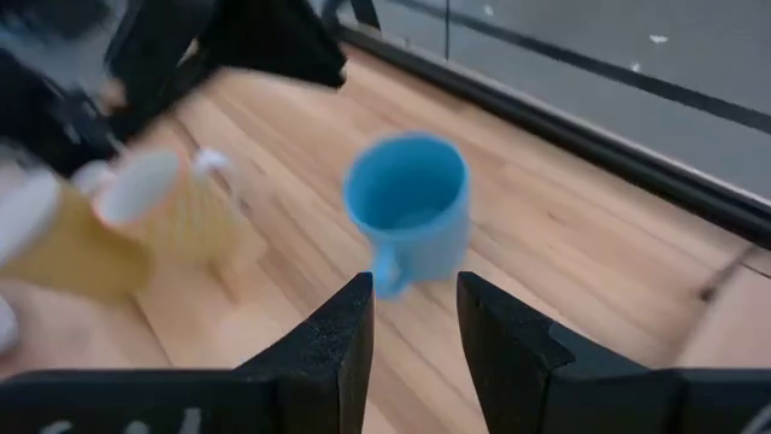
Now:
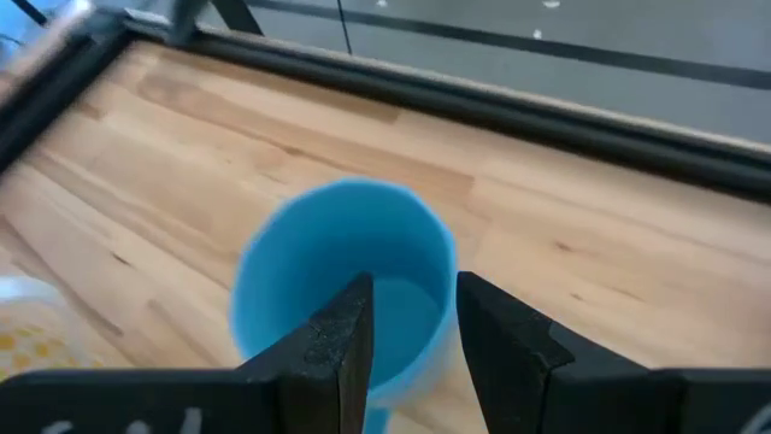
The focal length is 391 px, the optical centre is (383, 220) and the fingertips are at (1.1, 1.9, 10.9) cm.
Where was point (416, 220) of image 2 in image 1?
[456, 169]
